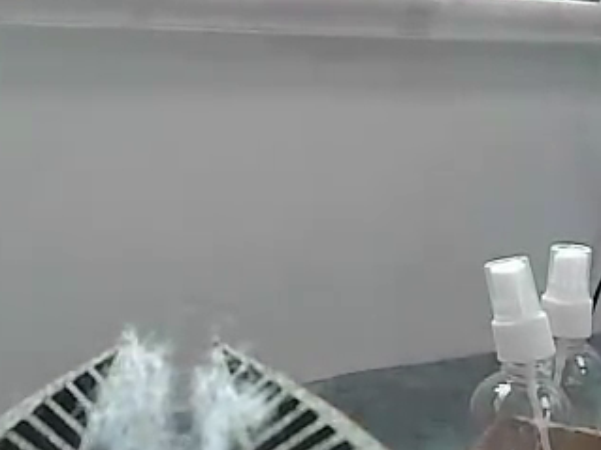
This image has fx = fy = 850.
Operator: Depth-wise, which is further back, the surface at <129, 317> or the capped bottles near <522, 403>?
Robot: The surface at <129, 317> is further.
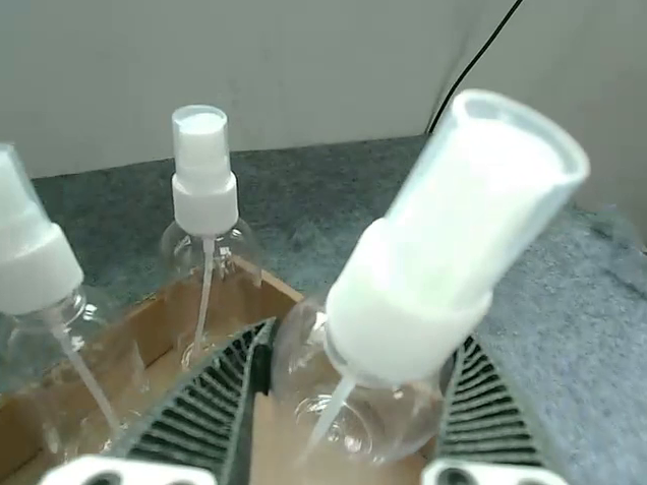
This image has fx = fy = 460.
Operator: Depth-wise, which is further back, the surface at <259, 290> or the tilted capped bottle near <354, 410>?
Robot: The surface at <259, 290> is further.
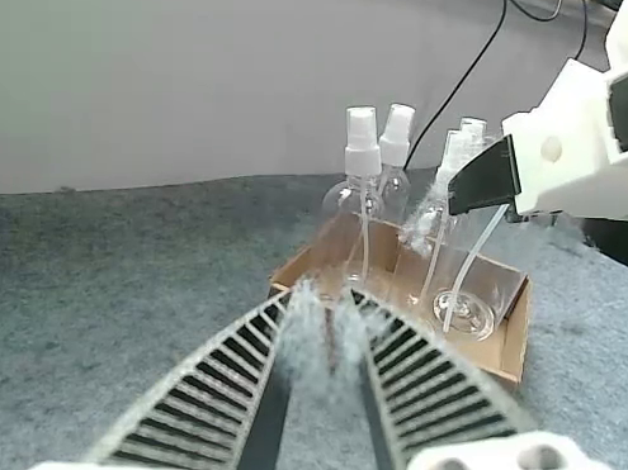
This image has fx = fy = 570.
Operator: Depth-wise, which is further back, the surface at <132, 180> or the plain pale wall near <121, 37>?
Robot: The surface at <132, 180> is further.
